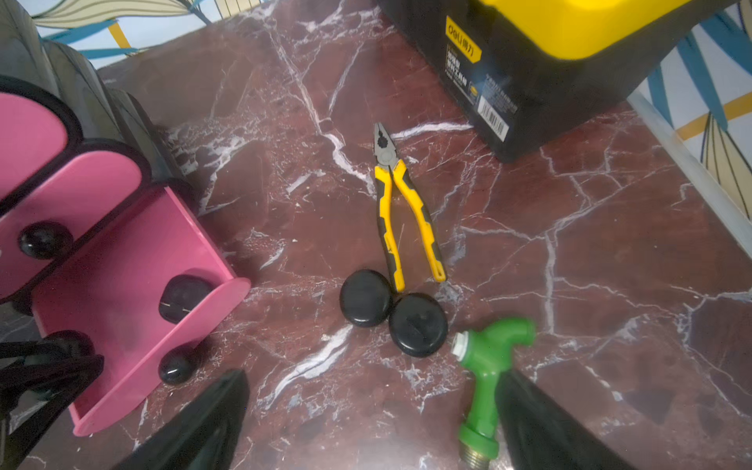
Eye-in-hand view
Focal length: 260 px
how far the pliers at (390,170) from gripper fingers
In cm, please. Reply in plain English.
Answer: The distance separating the pliers at (390,170) from the fingertips is 21.4 cm.
